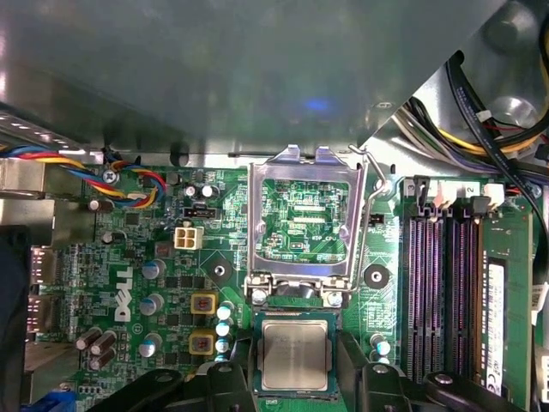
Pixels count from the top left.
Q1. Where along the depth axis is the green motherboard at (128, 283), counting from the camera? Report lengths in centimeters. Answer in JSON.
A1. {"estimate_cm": 16.4}

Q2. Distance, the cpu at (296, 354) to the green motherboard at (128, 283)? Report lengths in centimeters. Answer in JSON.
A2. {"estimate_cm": 8.7}

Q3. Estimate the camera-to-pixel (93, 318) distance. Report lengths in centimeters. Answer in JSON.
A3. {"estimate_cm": 16.4}

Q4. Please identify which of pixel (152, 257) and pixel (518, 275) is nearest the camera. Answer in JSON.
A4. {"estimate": "pixel (518, 275)"}

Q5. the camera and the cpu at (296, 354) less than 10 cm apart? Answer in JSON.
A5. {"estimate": false}

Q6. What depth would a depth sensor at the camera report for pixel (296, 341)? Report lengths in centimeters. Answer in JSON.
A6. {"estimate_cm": 15.5}

